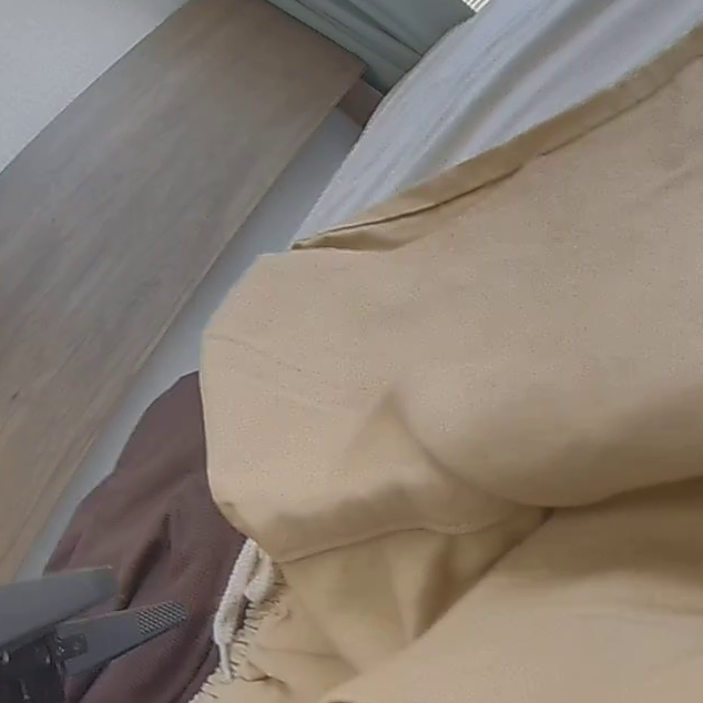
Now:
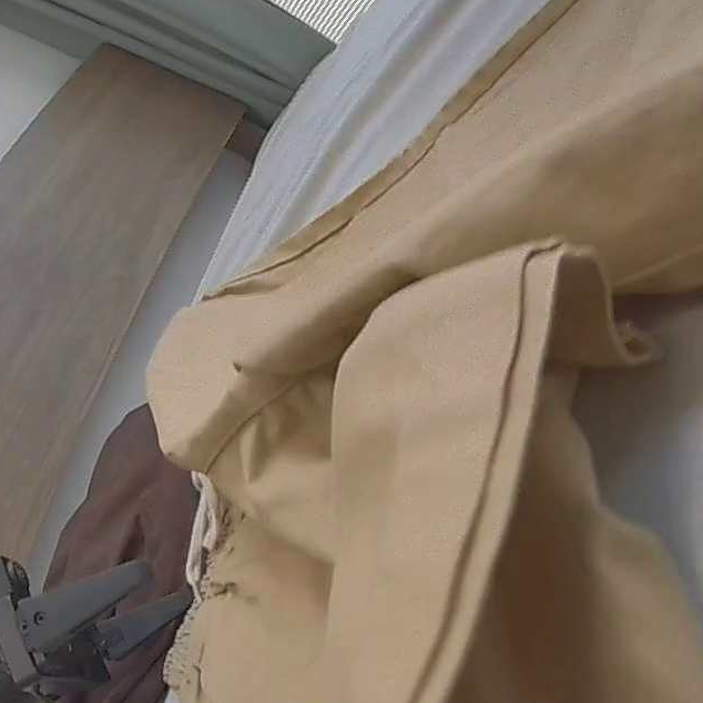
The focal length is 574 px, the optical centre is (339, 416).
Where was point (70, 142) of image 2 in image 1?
[172, 73]
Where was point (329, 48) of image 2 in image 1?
[469, 13]
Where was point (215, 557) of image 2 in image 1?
[257, 618]
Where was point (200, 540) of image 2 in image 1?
[241, 587]
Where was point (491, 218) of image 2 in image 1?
moved
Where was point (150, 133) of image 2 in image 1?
[259, 77]
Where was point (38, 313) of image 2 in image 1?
[107, 248]
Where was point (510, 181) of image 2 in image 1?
moved
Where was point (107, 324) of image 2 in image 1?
[179, 272]
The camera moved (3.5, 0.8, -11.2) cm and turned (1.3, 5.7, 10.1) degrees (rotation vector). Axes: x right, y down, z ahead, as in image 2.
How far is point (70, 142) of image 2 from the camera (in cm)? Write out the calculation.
Match in image 1: (172, 73)
Lens distortion: too large to triangulate
Estimated depth ≈ 107.3 cm
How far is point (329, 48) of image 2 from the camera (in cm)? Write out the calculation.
Match in image 1: (469, 13)
Lens distortion: too large to triangulate
Estimated depth ≈ 113.9 cm
